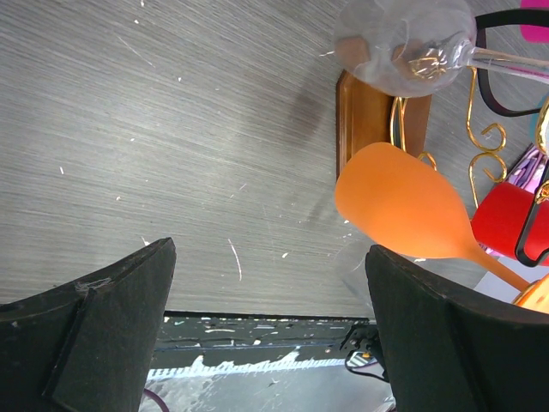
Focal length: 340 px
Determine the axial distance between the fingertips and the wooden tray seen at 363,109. 0.256 m
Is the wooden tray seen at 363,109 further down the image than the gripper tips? no
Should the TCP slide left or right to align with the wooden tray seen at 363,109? right
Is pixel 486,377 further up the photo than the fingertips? no
